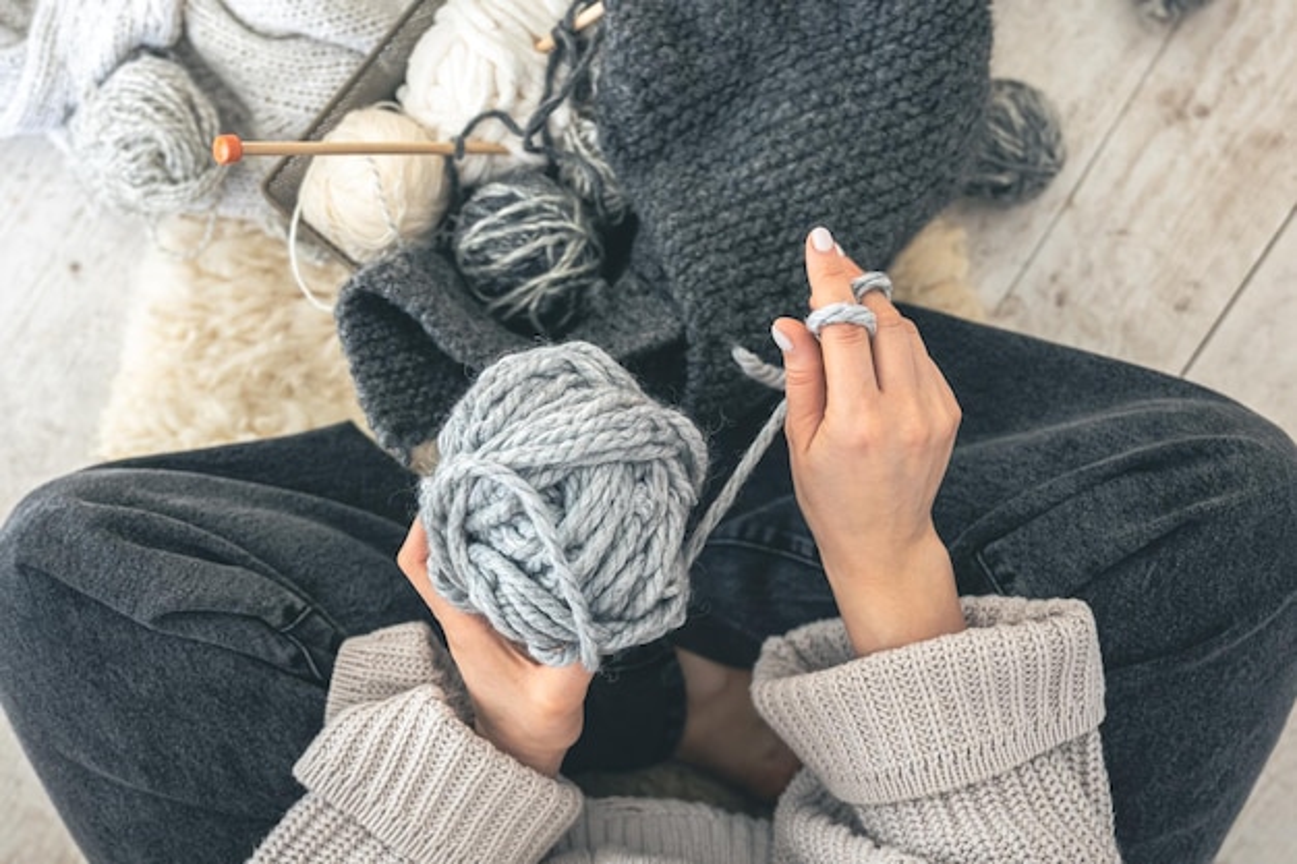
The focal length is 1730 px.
Input: How much farther away does the wooden knitting needle at 340,148 sit than the gray yarn ball at 564,504? A rough figure will do.
Output: 8 in
Input: Relative to the camera, is the white yarn ball at 376,187 nearer than the knitted cuff at 935,697?
Output: no
Input: How far away does the point at 293,173 sit from the point where this was shot? A rough figure will do.
Output: 41 in
